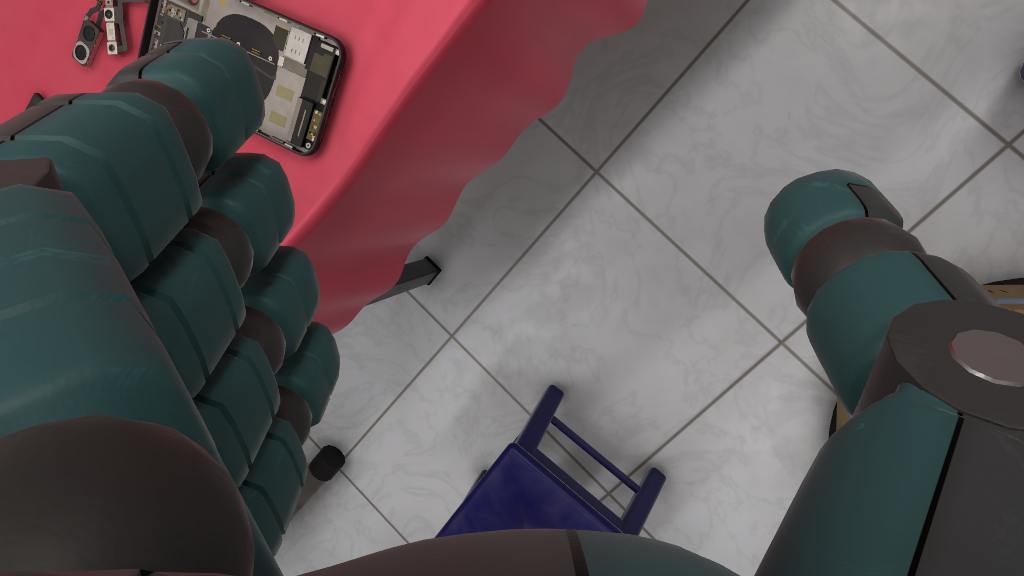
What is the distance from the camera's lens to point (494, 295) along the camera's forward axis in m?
1.141

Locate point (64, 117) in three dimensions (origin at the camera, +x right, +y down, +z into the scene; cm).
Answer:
(-7.2, -2.8, 10.3)

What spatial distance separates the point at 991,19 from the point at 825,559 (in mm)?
1049

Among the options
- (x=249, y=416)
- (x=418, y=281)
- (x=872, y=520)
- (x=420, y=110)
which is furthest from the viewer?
(x=418, y=281)

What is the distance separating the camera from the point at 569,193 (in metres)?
1.067

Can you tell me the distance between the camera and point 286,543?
4.579 feet

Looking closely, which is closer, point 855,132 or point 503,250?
point 855,132

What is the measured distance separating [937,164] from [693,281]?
371 millimetres

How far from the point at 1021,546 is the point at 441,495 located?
124.3cm

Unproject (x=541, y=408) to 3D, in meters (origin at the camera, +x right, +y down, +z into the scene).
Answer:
(0.048, 0.197, 1.039)

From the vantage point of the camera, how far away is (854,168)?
92.7cm

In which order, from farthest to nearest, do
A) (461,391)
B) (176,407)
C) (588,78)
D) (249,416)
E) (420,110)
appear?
1. (461,391)
2. (588,78)
3. (420,110)
4. (249,416)
5. (176,407)

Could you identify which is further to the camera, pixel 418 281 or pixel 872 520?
pixel 418 281

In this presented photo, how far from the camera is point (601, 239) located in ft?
3.486

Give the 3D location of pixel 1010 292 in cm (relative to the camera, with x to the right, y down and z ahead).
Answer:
(64.4, 0.6, 82.2)

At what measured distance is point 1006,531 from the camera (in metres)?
0.080

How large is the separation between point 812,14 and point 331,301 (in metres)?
0.799

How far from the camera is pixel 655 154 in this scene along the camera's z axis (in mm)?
1012

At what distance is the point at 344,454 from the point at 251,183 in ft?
4.081

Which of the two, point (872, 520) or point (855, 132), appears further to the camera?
point (855, 132)

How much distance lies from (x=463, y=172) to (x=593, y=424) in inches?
27.44

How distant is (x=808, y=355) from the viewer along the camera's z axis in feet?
3.245

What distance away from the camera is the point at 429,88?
389mm
